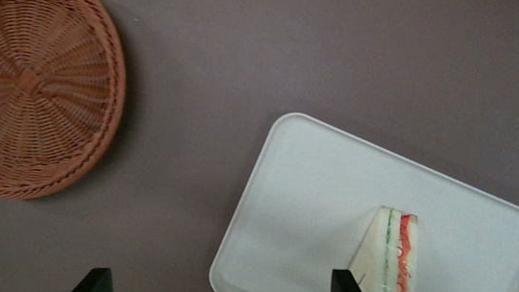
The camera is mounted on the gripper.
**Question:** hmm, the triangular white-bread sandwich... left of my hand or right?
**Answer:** right

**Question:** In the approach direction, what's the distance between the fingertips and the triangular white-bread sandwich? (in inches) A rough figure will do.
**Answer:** 9

